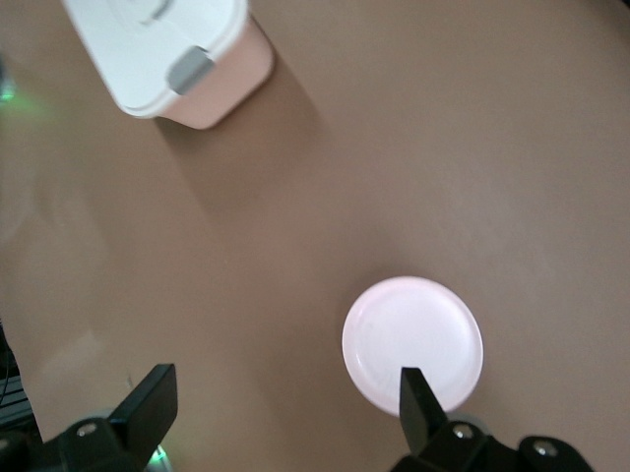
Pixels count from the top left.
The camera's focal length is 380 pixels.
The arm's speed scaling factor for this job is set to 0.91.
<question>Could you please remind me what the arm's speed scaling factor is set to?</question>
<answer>It is set to 0.91.</answer>
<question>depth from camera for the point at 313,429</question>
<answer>560 mm.</answer>
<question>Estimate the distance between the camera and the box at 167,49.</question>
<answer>502 mm.</answer>
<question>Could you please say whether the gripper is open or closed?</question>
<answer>The gripper is open, with its two black fingers spread well apart.</answer>
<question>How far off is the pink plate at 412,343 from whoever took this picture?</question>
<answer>518 mm.</answer>
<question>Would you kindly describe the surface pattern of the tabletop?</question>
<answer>The tabletop is a plain brown with no printed pattern, just soft shadows and reflections.</answer>
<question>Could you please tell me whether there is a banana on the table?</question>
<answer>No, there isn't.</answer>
